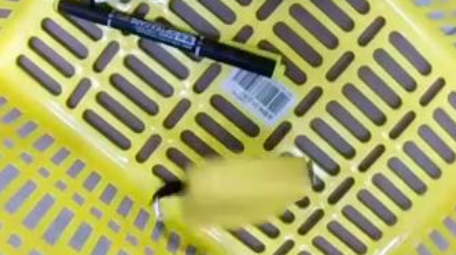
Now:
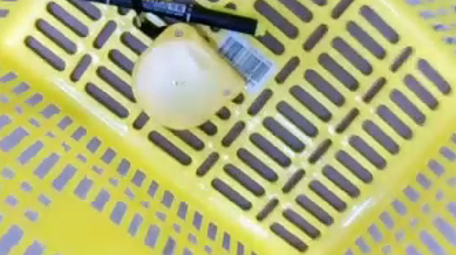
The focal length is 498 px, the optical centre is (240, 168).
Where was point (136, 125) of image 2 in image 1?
[139, 158]
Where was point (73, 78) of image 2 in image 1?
[70, 104]
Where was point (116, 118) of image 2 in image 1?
[117, 150]
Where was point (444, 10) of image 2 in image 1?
out of view
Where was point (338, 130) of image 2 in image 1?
[361, 168]
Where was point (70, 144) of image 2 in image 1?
[66, 182]
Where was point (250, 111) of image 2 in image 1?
[266, 146]
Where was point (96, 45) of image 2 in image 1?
[96, 69]
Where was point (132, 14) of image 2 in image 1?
[136, 37]
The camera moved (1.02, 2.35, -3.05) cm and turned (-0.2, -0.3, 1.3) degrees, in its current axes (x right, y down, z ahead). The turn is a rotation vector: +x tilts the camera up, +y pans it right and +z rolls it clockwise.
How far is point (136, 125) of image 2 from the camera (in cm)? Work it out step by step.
In image 1: (139, 158)
Lens distortion: small
With the camera's turn undone = (139, 158) rotated by (0.2, 0.3, -1.3) degrees = (141, 159)
Parallax in y = 159 - 125 = 34 px
Pixels from centre = 159 - 168 = -9 px
Depth = (focal length * move down - pixels from centre * move ahead) / parallax = (498 * 2.35 - (-9) * (-3.05)) / 34 = (1170.3 - 27.45) / 34 = 1142.85 / 34 = 33.6 cm
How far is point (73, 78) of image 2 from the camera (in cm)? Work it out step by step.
In image 1: (70, 104)
Lens distortion: too large to triangulate
Depth by eye ~ 31.9 cm
